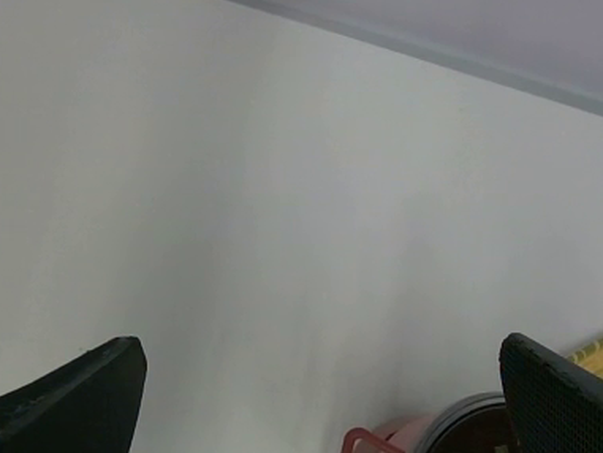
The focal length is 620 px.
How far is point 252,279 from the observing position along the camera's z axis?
0.552 meters

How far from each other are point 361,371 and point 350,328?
3.9 centimetres

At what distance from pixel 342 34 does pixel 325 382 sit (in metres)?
0.354

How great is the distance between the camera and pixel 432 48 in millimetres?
657

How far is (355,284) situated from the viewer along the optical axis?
0.569 metres

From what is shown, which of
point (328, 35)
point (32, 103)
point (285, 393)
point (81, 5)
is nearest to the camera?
point (285, 393)

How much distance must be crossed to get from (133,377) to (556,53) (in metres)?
0.612

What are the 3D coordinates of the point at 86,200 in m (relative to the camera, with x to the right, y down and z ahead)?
(-0.189, -0.022, 0.547)

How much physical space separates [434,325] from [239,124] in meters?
0.264

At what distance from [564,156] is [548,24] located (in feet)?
0.451

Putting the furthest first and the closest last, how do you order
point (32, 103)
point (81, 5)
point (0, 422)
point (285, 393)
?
point (81, 5), point (32, 103), point (285, 393), point (0, 422)

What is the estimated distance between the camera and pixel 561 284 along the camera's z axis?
0.607 metres

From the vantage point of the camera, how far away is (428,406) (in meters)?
0.545

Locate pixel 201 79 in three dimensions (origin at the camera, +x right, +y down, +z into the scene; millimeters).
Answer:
(-95, -139, 604)

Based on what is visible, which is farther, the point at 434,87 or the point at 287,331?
the point at 434,87

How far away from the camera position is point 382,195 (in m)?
0.602

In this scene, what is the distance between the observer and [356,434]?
362mm

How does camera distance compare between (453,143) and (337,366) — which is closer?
(337,366)

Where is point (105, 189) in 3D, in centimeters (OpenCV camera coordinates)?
(-17.4, -3.2, 55.3)

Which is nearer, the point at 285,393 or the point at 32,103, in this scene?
the point at 285,393

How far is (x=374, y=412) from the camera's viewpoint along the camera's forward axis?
534 millimetres

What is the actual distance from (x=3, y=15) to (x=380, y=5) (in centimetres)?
35.6

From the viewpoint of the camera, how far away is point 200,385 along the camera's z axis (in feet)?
1.691
